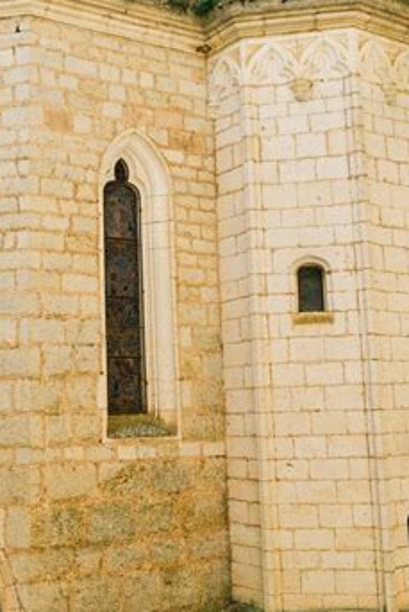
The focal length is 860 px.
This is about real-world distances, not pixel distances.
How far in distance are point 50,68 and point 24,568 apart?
478 cm

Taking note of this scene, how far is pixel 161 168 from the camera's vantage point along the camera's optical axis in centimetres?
915

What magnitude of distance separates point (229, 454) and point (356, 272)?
7.61 feet

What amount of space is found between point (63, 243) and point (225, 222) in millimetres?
2002

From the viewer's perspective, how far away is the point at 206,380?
9.21 metres

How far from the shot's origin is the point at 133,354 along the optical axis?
8.99 metres

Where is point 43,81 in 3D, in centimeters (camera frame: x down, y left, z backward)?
(-223, 159, -829)

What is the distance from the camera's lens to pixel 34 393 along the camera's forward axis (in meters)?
7.80

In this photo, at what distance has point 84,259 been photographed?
331 inches

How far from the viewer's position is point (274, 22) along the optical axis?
9.21 meters

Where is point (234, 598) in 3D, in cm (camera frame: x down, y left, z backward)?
(303, -30, -911)

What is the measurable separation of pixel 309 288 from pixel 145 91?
108 inches

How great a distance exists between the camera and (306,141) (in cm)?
914

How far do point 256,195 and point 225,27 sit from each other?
1931mm

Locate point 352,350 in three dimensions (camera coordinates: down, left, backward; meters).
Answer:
(0.44, -1.48, -8.89)

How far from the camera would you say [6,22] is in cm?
829

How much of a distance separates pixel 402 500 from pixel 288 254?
271 cm

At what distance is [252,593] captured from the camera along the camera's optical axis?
889 cm
